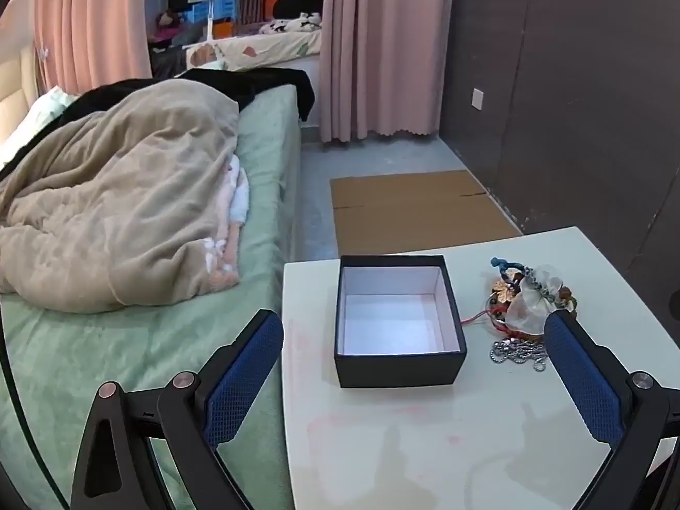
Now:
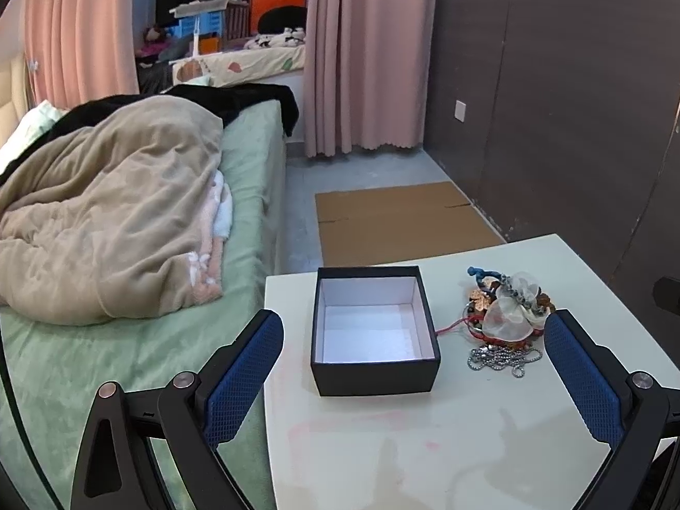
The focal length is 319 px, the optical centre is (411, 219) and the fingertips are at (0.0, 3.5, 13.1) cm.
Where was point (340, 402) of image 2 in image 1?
[361, 394]
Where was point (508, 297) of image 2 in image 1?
[532, 290]
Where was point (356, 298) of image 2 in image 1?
[379, 287]
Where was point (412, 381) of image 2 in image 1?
[435, 374]
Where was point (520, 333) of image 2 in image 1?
[543, 327]
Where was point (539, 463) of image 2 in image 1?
[556, 457]
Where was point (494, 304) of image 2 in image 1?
[518, 296]
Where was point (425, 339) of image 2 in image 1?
[448, 331]
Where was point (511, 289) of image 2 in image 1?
[535, 281]
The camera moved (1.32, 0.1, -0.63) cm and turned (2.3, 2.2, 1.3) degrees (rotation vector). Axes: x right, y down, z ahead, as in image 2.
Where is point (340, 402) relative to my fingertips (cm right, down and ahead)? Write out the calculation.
Same point in image 1: (361, 394)
Lens distortion: too large to triangulate
Depth ≈ 23.4 cm
Right of the camera ≈ -6.1 cm
Down from the camera ≈ 15.6 cm
From the fingertips = (right, down, depth) - fingertips = (-6.1, 15.6, 23.4) - (0.0, 3.5, 13.1) = (-6.1, 12.1, 10.3) cm
If I closed now, would that point be between the fingertips? no
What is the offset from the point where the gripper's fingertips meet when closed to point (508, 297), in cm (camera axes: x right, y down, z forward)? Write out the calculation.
Same point in image 1: (532, 290)
Lens distortion: too large to triangulate
Depth ≈ 30.1 cm
Right of the camera ≈ 9.6 cm
Down from the camera ≈ 7.8 cm
From the fingertips = (right, down, depth) - fingertips = (9.6, 7.8, 30.1) - (0.0, 3.5, 13.1) = (9.6, 4.3, 17.0) cm
If I closed now, would that point be between the fingertips? no
